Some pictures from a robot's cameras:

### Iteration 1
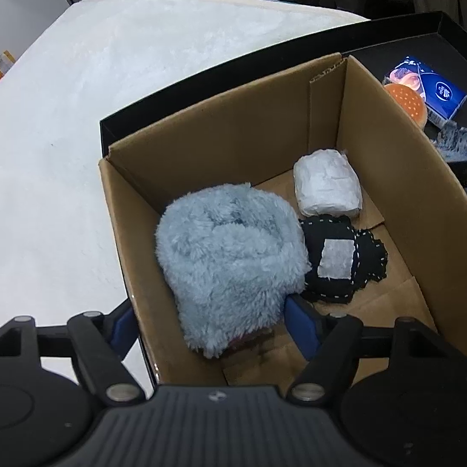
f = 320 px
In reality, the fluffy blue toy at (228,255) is 2.8 inches wide.

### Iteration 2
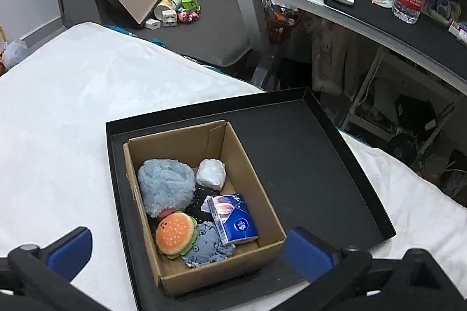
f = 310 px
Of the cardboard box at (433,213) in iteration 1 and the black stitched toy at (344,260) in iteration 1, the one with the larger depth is the black stitched toy.
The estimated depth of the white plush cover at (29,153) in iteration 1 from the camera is 13.5 inches.
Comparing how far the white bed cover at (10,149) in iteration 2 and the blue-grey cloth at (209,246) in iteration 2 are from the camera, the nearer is the blue-grey cloth.
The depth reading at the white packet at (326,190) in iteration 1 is 7.5 inches.
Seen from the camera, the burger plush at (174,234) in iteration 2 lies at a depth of 15.5 inches.
